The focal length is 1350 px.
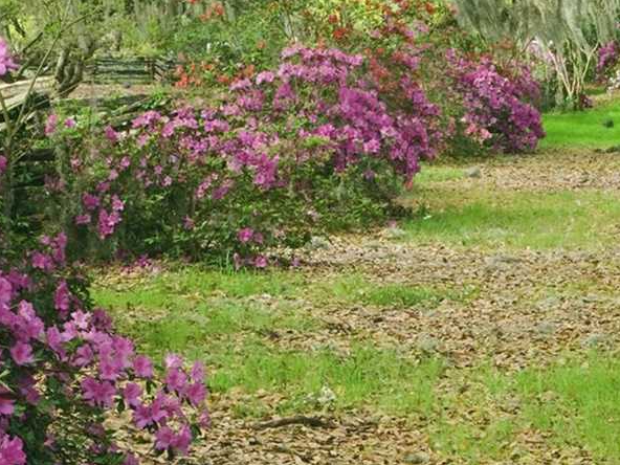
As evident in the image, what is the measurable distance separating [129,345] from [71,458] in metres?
0.36

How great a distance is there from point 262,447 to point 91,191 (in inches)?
148

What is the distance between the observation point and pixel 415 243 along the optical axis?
36.0ft

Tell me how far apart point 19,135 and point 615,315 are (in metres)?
3.71

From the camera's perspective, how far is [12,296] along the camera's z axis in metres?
3.47

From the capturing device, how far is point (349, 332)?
297 inches

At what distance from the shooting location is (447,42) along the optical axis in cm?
1766

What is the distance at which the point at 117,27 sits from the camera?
46.1ft

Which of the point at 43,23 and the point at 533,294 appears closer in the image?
the point at 533,294

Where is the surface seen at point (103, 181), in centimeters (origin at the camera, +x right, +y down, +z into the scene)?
(-138, -34, 900)

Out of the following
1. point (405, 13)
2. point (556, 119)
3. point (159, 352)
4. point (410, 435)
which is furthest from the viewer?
point (556, 119)

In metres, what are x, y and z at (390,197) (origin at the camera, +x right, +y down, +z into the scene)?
(0.74, -0.33, 12.50)

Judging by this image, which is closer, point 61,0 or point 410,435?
point 410,435

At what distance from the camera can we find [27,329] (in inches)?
127

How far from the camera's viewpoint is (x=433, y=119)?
1425cm

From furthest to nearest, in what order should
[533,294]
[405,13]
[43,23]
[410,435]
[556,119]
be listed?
[556,119], [405,13], [43,23], [533,294], [410,435]

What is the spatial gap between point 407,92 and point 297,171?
3.26 metres

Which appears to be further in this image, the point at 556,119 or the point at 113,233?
the point at 556,119

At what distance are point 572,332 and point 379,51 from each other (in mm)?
6623

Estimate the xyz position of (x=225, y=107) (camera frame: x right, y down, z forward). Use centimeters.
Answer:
(-66, -98, 1053)

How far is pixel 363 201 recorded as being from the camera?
1107 cm

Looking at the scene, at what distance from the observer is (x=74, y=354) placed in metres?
3.58

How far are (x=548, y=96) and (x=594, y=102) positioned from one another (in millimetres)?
2457
